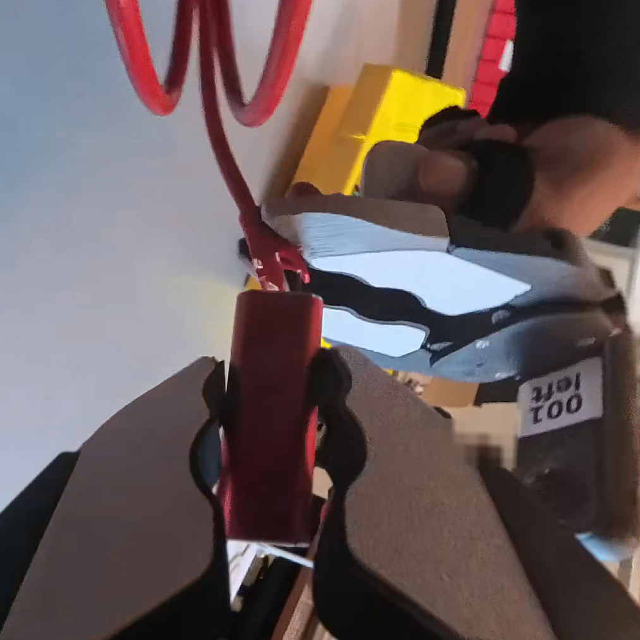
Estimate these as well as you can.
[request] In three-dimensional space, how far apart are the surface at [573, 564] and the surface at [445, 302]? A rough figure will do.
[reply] 0.12 metres.
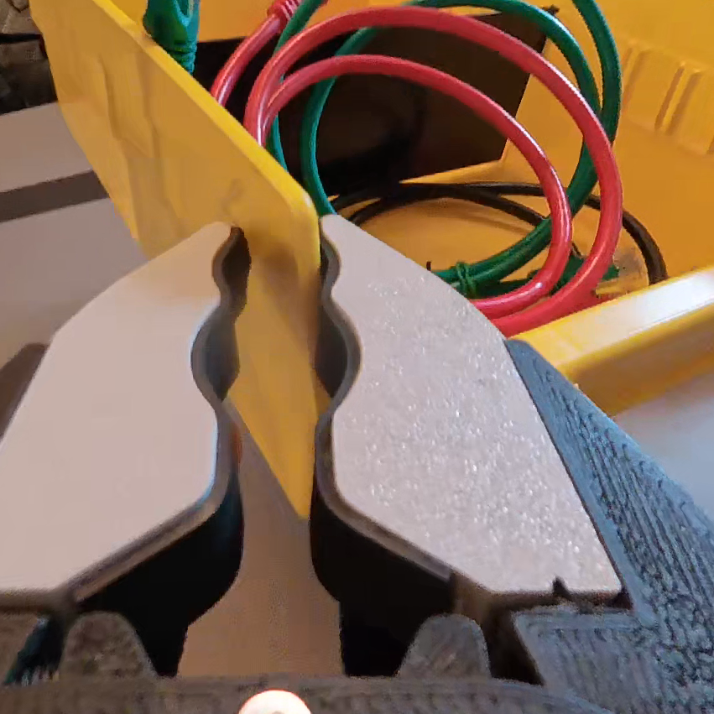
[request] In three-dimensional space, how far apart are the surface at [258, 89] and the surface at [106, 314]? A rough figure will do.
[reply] 0.13 metres.
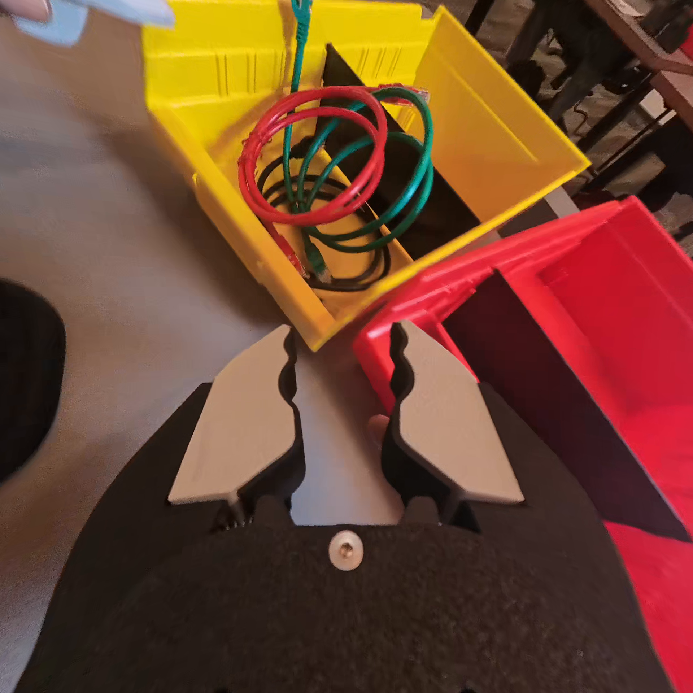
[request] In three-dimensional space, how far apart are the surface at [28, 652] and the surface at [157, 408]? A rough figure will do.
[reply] 0.11 metres.
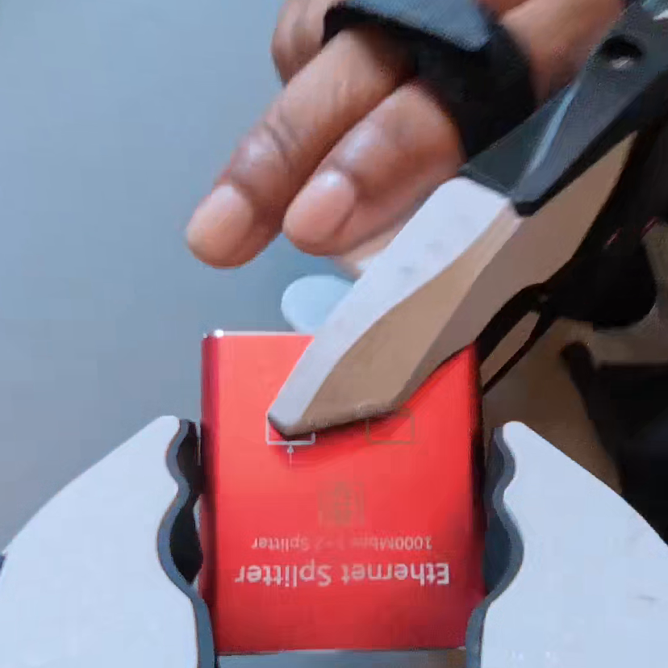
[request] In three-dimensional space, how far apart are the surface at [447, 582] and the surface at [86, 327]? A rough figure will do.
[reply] 0.14 metres.
